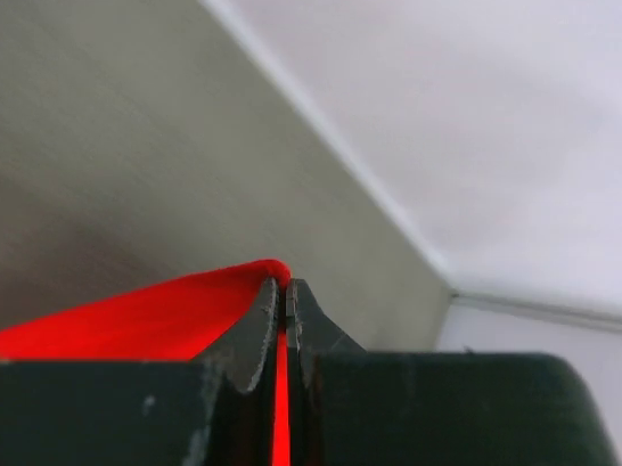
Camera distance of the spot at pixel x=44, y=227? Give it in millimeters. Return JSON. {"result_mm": 430}
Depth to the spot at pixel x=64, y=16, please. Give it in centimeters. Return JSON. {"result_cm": 43.2}
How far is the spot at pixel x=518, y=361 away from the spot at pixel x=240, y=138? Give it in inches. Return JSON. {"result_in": 23.2}
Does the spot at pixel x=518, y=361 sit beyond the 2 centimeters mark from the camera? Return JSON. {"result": true}
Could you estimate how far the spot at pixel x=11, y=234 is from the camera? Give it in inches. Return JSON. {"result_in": 16.1}
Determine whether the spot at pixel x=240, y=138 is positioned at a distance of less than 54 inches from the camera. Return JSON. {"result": true}
